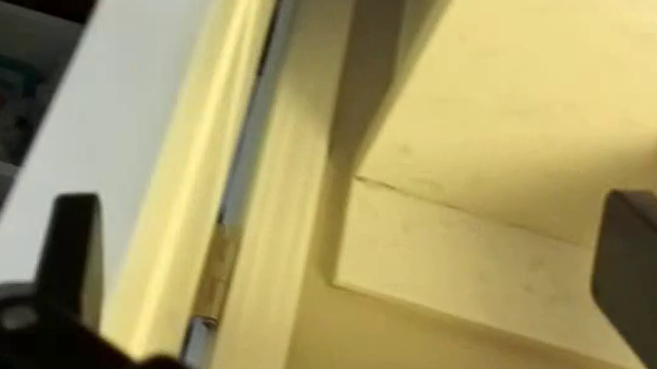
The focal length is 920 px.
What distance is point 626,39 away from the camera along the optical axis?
69.7 cm

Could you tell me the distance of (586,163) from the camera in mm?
808

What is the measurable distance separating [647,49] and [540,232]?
0.789ft

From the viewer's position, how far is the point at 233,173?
0.824 meters

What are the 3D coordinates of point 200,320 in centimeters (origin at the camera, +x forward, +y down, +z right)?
(73.3, 10.9, -10.3)

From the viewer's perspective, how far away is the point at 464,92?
0.761m

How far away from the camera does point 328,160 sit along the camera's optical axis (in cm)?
87.7

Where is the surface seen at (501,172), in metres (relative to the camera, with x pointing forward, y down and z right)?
(0.833, -0.011, 0.146)

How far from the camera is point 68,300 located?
0.397ft

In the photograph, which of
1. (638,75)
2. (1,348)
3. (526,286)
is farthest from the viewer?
(526,286)

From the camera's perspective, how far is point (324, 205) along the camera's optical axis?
85.5cm

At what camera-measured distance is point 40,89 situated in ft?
4.940

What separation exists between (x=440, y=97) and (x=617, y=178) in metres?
0.168

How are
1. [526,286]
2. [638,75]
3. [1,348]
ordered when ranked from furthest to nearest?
[526,286]
[638,75]
[1,348]

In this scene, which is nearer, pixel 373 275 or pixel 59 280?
pixel 59 280

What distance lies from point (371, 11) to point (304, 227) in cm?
31.1

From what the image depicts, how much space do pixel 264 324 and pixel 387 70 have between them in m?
0.338

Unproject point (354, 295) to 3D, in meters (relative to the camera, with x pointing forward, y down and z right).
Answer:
(0.822, 0.097, 0.020)

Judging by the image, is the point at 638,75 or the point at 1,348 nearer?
the point at 1,348

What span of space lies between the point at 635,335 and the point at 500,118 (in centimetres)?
63.0

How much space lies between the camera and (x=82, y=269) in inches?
4.96

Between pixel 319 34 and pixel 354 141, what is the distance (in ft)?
0.452

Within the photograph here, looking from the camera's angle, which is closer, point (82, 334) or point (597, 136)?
point (82, 334)
